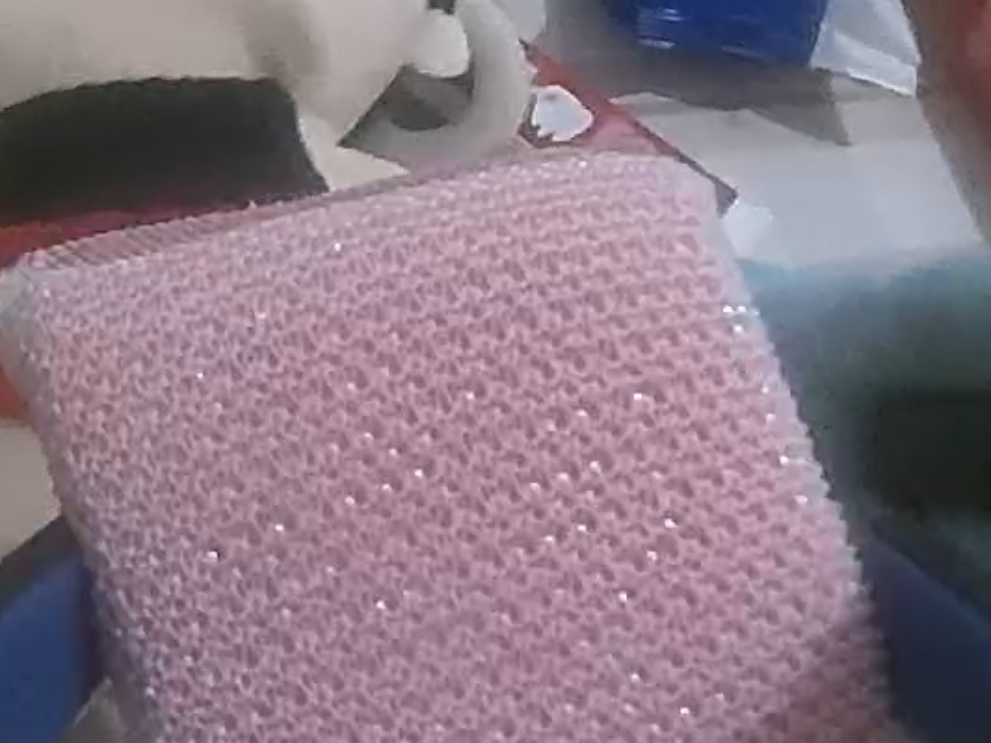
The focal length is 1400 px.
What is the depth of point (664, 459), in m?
0.136
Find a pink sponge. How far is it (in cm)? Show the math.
Location: (458, 541)
Endpoints: (122, 706), (812, 452)
Size in pixels = sqrt((812 - 122)^2 + (706 - 452)^2) = 735 px
True size: about 7.3 cm
Distance = focal length * true size / size in pixels = 1400 * 7.3 / 735 = 13.9 cm
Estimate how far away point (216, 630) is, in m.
0.128
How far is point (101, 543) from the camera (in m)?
0.132
